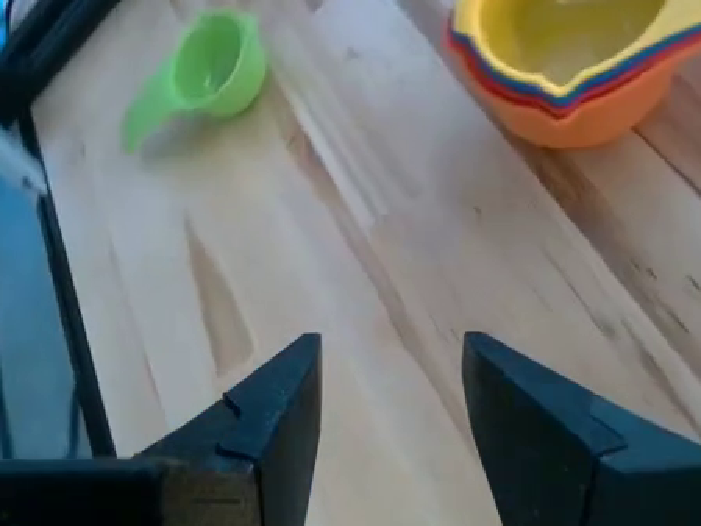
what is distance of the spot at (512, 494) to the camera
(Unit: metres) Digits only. 0.08
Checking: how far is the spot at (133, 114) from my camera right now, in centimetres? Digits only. 36
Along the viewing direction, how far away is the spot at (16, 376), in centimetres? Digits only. 181
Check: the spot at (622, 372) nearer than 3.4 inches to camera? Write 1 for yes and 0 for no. 0
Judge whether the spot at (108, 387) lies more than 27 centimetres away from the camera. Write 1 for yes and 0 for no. 1
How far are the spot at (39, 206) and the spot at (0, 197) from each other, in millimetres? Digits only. 70
